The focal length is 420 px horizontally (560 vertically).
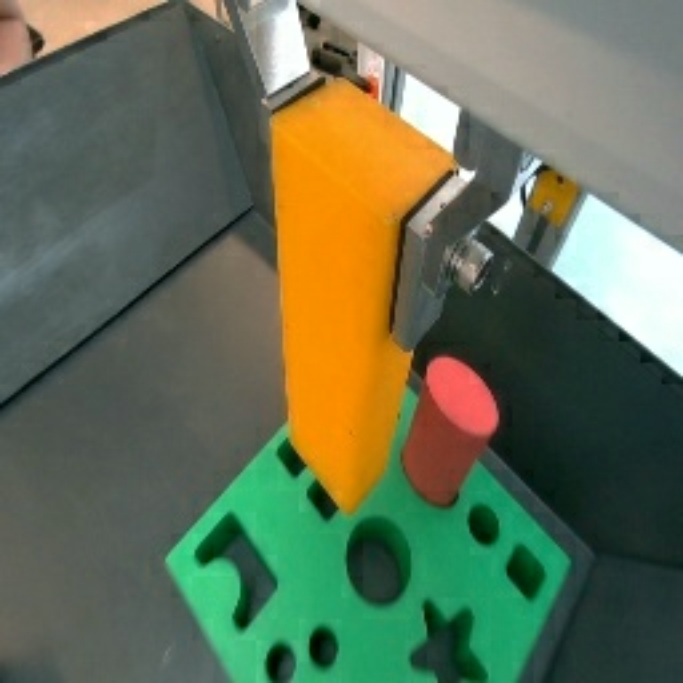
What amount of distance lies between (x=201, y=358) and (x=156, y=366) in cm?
4.9

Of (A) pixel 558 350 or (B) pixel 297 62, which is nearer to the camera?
(B) pixel 297 62

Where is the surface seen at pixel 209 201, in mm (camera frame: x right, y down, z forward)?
(-160, -135, 535)

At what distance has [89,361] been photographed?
1.486ft

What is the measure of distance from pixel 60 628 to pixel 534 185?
496mm

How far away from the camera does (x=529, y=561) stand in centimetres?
33.8

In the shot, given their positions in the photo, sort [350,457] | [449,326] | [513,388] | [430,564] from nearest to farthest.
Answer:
[350,457] < [430,564] < [513,388] < [449,326]

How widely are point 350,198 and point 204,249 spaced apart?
452mm

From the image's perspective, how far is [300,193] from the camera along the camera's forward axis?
5.28 inches

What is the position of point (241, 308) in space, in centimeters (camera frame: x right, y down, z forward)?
(-10.9, -2.9, 49.3)

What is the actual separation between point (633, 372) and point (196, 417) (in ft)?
1.28

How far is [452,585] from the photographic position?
321 millimetres

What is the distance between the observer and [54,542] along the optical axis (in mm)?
371

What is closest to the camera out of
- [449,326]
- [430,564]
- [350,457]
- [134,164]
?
[350,457]

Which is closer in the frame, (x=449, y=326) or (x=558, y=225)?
(x=558, y=225)

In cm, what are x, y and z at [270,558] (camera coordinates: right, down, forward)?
(-4.9, 12.8, 32.5)

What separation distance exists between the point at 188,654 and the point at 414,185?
13.60 inches

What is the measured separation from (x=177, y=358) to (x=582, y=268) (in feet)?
1.42

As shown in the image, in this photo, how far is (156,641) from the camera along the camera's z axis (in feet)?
1.12

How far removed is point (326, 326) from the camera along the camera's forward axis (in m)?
0.16

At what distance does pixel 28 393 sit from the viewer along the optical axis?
1.422 feet

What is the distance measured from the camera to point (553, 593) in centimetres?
32.0

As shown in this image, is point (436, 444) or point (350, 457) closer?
point (350, 457)
